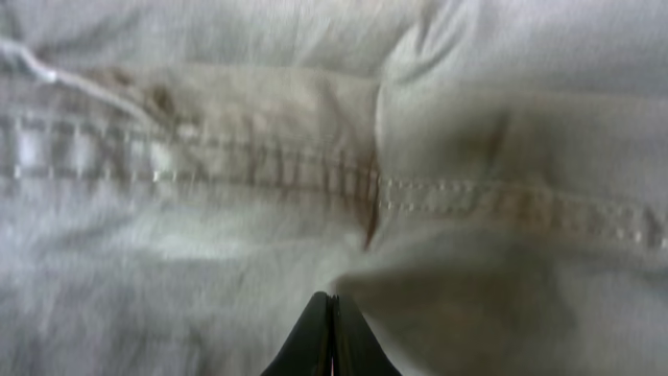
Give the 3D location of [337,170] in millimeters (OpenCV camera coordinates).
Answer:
(2, -6, 128)

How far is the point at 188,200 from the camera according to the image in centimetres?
12.8

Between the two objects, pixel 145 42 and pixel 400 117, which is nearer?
pixel 400 117

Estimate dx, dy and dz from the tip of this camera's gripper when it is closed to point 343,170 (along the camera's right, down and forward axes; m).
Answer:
(0.005, -0.041, 0.033)

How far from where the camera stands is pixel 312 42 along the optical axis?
5.48 inches

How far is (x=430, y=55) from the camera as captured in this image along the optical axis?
0.134 metres

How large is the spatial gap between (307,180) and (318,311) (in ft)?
0.188

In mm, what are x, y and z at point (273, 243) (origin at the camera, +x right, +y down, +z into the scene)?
(-22, 22, 128)

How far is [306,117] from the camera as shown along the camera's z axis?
0.131m

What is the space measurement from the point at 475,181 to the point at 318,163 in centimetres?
5.9

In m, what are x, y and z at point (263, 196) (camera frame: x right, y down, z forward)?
(-0.025, 0.004, 0.125)

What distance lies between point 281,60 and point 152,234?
0.291 ft

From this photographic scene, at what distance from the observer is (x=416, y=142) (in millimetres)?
130

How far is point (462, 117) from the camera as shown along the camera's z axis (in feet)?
0.424

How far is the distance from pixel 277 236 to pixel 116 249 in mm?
68

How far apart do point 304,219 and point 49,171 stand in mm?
105

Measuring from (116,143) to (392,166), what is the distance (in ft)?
0.360

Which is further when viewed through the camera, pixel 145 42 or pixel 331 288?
pixel 145 42

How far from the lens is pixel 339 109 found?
133 millimetres

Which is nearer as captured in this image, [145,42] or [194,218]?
[194,218]

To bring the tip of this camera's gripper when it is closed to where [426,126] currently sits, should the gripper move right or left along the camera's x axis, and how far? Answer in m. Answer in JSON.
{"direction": "right", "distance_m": 0.037}

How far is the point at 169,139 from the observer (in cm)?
13.3

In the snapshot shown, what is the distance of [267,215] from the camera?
126 mm

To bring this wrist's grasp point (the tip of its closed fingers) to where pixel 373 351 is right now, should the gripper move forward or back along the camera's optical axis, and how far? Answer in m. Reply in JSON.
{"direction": "back", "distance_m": 0.034}

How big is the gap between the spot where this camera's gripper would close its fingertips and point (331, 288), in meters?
0.025
